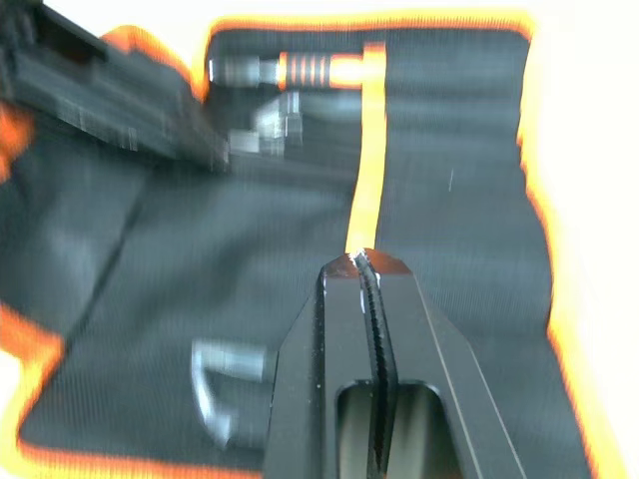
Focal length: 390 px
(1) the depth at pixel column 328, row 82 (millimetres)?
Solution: 184 millimetres
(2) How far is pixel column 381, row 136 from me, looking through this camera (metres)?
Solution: 0.169 metres
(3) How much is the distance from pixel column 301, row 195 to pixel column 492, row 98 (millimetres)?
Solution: 102 millimetres
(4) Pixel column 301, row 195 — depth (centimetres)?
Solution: 14.8 centimetres
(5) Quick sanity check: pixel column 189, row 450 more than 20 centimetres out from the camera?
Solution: no
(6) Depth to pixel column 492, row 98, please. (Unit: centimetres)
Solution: 17.8 centimetres
